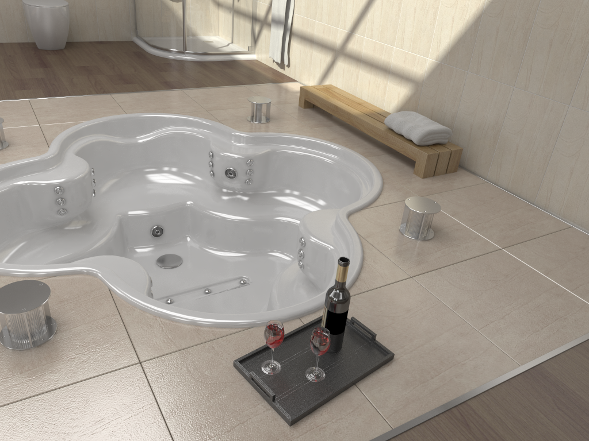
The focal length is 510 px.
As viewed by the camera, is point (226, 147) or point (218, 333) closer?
point (218, 333)

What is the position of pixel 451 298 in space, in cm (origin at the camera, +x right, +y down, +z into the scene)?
(55, 27, 179)

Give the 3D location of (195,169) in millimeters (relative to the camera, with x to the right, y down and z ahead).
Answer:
(-628, -322, 3227)

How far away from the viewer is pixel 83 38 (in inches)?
188

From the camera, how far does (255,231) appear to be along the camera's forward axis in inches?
118

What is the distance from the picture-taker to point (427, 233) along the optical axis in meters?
2.15

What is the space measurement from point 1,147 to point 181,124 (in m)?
1.01

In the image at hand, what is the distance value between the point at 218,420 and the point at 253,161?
184 cm

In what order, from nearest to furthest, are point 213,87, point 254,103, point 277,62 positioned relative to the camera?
point 254,103 → point 213,87 → point 277,62

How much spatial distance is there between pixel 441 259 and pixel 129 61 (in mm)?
3351

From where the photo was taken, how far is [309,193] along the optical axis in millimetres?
3090

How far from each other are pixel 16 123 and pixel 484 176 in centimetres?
261

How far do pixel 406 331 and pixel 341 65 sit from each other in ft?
8.26

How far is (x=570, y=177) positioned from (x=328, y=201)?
1274 mm

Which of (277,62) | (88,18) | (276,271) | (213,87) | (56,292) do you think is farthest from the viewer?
(88,18)

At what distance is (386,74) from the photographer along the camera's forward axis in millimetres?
3279

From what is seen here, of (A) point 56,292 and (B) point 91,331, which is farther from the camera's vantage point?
(A) point 56,292

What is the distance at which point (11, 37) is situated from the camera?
447 centimetres

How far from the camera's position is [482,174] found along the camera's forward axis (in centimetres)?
277

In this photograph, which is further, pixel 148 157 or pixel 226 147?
pixel 148 157

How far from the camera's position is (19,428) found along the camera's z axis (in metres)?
1.20

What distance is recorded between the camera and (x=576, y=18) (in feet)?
7.18

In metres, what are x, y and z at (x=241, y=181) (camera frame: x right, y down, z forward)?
(-0.30, -0.23, 2.95)
